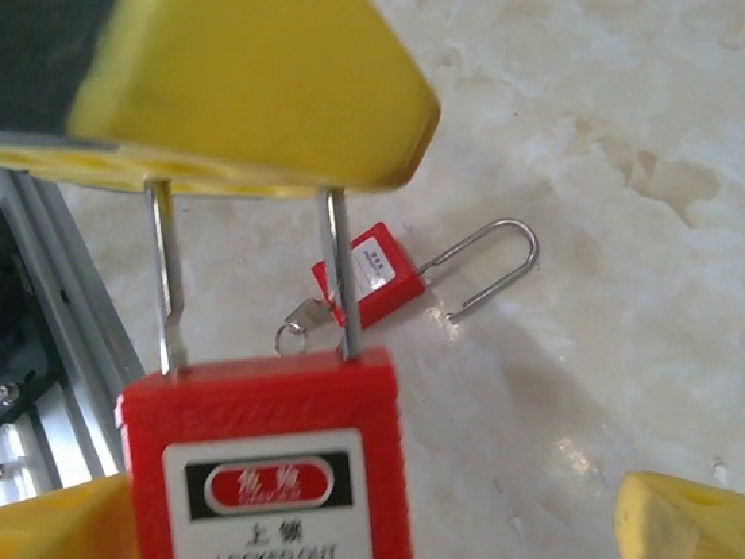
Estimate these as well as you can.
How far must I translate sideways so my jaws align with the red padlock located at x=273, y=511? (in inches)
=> 0.6 left
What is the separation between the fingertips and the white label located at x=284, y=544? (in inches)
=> 1.0
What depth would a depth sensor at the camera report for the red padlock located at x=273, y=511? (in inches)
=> 2.8
